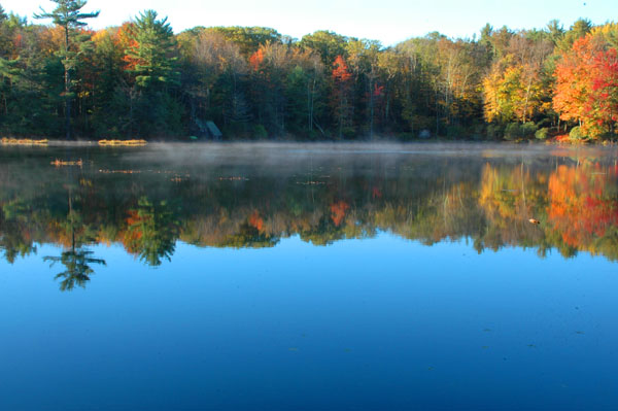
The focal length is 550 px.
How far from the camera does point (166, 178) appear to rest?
16.6 metres

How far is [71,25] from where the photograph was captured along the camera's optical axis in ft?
148

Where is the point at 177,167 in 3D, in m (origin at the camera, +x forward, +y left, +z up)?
(20.98, 5.00, 1.45)

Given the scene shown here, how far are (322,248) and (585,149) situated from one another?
36.1 m

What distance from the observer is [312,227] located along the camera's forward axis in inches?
373

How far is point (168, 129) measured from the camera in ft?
152

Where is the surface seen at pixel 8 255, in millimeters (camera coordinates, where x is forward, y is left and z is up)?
(7234, 3944, -663)

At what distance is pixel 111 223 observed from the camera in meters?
9.48

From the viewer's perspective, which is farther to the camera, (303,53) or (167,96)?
(303,53)

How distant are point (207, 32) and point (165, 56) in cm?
1711

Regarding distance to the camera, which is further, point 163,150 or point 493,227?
point 163,150

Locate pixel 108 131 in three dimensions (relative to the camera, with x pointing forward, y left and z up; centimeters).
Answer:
(4366, 1588, 588)

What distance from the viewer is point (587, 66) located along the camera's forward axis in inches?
1746

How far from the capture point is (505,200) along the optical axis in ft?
42.0

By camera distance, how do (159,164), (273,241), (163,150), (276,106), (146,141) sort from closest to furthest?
1. (273,241)
2. (159,164)
3. (163,150)
4. (146,141)
5. (276,106)

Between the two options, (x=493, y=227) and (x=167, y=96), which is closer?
(x=493, y=227)

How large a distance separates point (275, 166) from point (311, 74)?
3753 cm

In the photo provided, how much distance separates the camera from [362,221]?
10055 mm

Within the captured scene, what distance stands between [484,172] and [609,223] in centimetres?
1030

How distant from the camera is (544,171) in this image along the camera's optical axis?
20.6m

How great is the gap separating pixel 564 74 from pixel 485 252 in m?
45.7

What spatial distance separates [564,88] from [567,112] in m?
4.72

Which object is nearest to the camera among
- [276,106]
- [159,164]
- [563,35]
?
[159,164]
